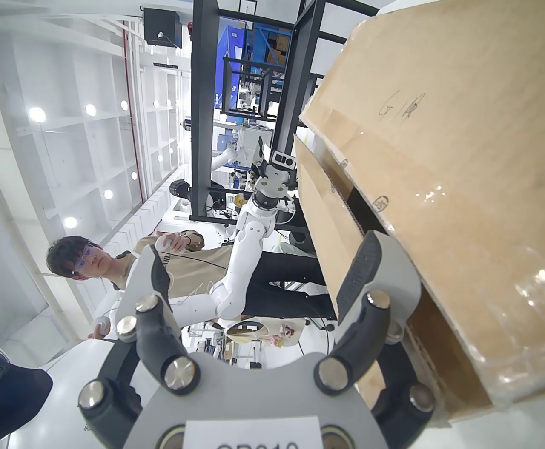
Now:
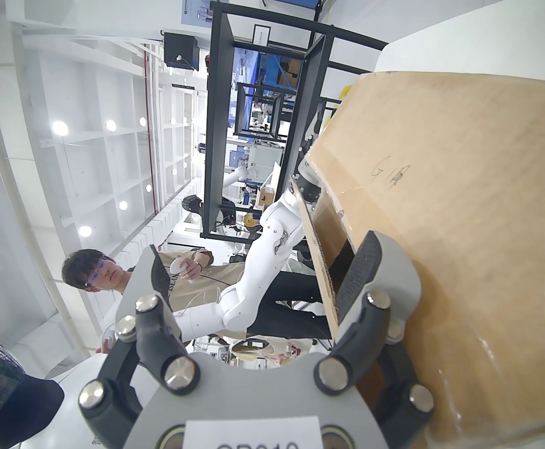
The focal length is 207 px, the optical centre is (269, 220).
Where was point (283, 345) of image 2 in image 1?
[277, 327]
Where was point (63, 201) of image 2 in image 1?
[45, 191]
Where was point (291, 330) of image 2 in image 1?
[285, 310]
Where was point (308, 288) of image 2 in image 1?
[301, 270]
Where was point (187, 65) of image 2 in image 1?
[170, 42]
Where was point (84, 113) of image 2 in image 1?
[61, 97]
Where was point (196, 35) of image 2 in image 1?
[178, 10]
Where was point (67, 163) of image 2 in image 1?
[47, 152]
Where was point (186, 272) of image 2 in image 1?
[177, 257]
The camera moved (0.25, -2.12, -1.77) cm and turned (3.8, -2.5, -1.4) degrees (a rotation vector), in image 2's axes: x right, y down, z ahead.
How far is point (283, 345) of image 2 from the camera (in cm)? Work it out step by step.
Match in image 1: (277, 327)
Lens distortion: small
Without the rotation = (277, 327) rotated by (-3.8, 2.5, 1.4) degrees = (284, 346)
Parallax in x = 284 - 283 = 1 px, too small to triangulate
Estimated depth: about 101.4 cm
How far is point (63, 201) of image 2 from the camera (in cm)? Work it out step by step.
Match in image 1: (45, 191)
Lens distortion: too large to triangulate
Estimated depth: about 296.9 cm
